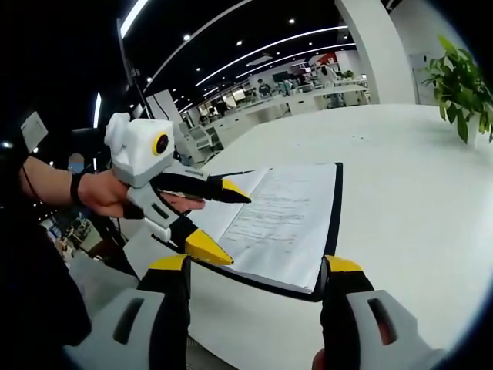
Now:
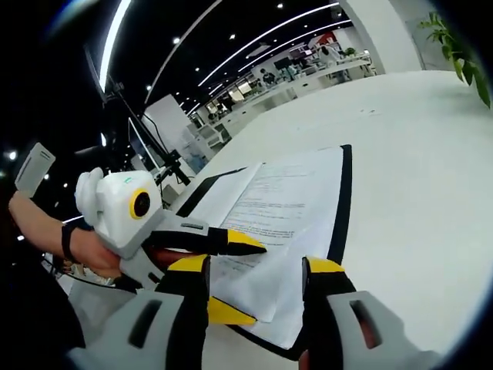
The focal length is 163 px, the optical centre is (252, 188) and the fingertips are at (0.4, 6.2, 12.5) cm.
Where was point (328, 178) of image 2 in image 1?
[323, 190]
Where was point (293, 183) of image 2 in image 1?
[292, 190]
